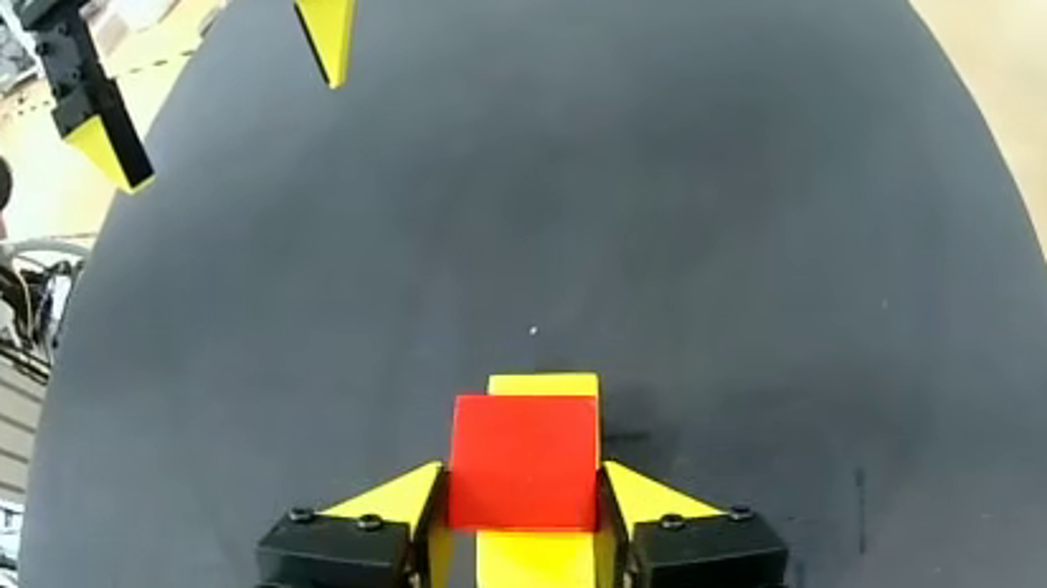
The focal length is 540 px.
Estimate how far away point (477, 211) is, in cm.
28.3
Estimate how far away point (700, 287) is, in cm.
25.1
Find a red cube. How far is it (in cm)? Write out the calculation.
Location: (520, 447)
Opposite edges: (452, 463), (597, 463)
Size in the image = 597 - 452 = 145 px
True size ≈ 3.2 cm
Distance = focal length · true size / size in the image = 540 · 3.2 / 145 = 11.9 cm
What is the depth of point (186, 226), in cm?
30.1
